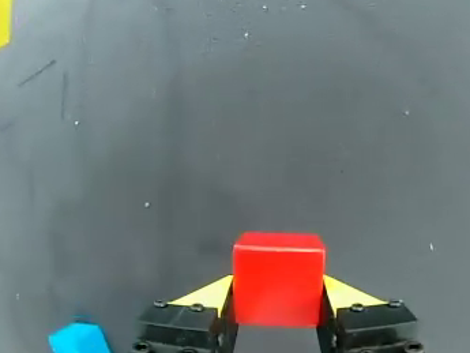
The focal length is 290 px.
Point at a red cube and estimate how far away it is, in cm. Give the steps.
Location: (277, 266)
Edges: (233, 278), (322, 281)
Size in the image = sqrt((322 - 233)^2 + (281 - 278)^2) = 89 px
Physical size: about 3.1 cm
Distance from the camera = focal length * physical size / size in the image = 290 * 3.1 / 89 = 10.1 cm
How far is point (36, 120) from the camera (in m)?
0.17
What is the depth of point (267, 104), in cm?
15.1
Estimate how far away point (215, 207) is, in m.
0.15
